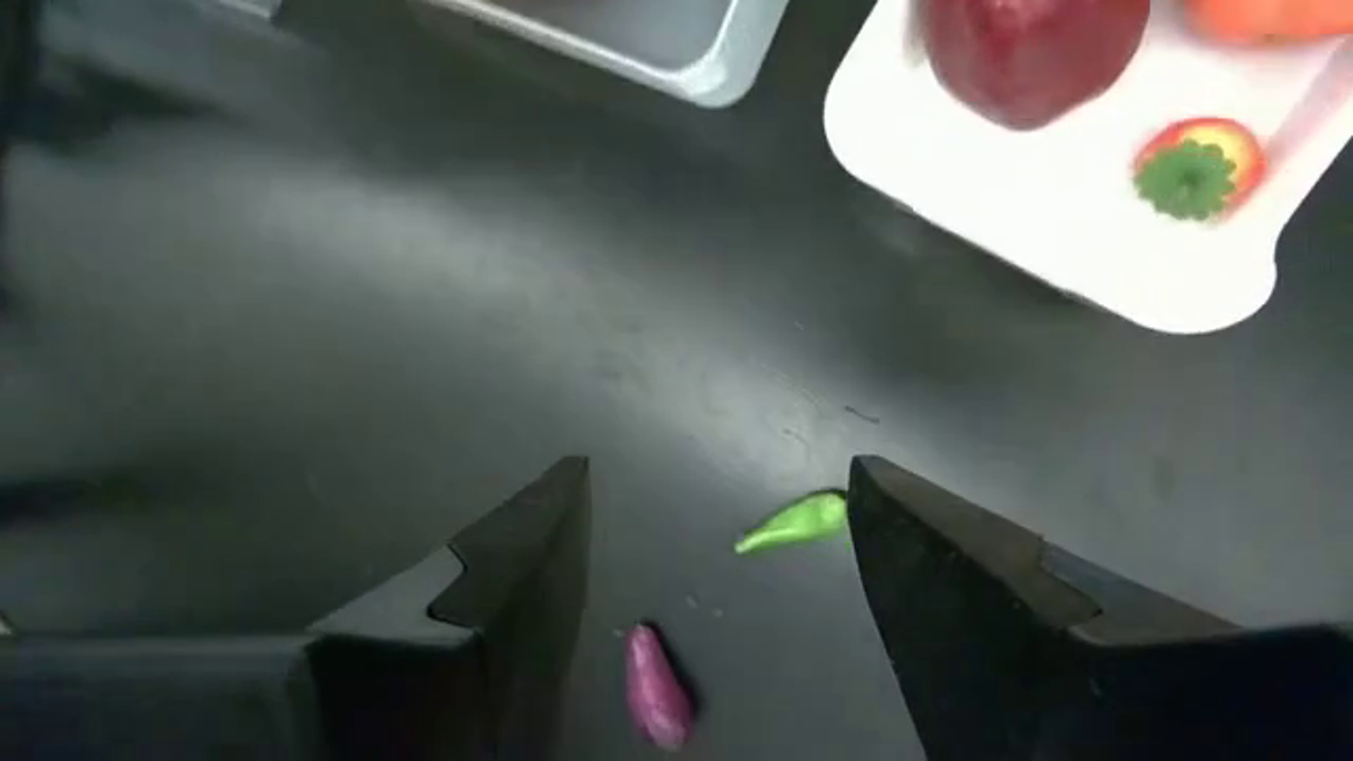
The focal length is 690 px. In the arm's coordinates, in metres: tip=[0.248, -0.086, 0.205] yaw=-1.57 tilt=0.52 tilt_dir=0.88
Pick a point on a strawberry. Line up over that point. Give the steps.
Strawberry: at (1197, 168)
Where the gripper would land: (893, 406)
Offset right in the picture ≈ 0.101 m
Offset up in the picture ≈ 0.086 m
Picture right, in the arm's axes = (cos(yaw), sin(yaw)) = (cos(-1.57), sin(-1.57)) = (0.001, -1.000)
Picture up, in the arm's axes = (-sin(yaw), cos(yaw)) = (1.000, 0.001)
Move = offset right × picture right + offset up × picture up = 0.101 × (0.001, -1.000) + 0.086 × (1.000, 0.001) = (0.086, -0.101) m
Goal = tip + move = (0.248, -0.086) + (0.086, -0.101) = (0.334, -0.187) m
Distance to move = √(0.086² + (-0.101)²) = 0.133 m
Already lined up (within 0.02 m)? 0.133 ≥ 0.02, so no
